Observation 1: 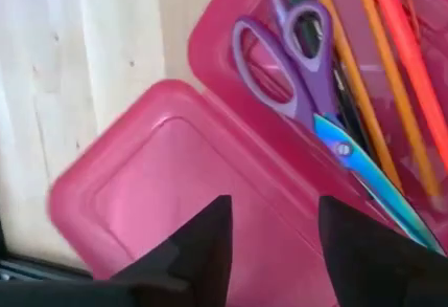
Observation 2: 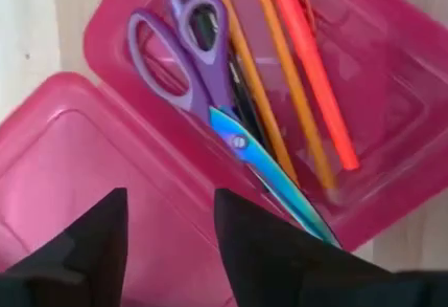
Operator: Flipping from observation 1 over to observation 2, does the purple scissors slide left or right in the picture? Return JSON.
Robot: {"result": "left"}
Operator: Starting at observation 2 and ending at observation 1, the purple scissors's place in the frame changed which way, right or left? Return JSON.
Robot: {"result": "right"}
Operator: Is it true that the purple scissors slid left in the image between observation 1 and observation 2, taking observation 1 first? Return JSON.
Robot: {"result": "yes"}
